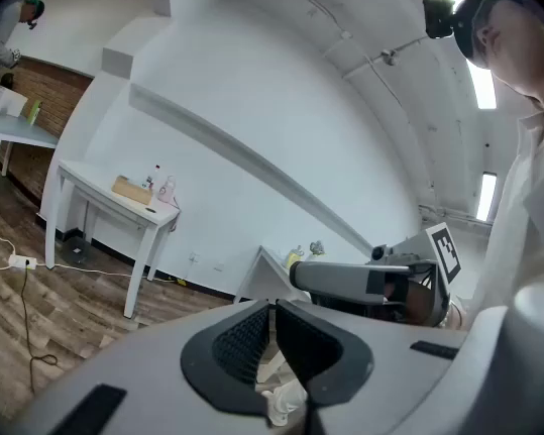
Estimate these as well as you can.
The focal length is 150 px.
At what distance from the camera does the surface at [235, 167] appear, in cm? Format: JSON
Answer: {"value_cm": 134.1}
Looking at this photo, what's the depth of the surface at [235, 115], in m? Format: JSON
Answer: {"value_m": 1.120}
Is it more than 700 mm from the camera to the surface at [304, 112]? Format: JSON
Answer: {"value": true}
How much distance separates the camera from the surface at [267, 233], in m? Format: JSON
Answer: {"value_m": 1.579}
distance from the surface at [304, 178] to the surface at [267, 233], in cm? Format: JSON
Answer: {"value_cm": 67.3}
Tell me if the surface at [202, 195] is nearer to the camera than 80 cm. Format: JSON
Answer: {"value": false}
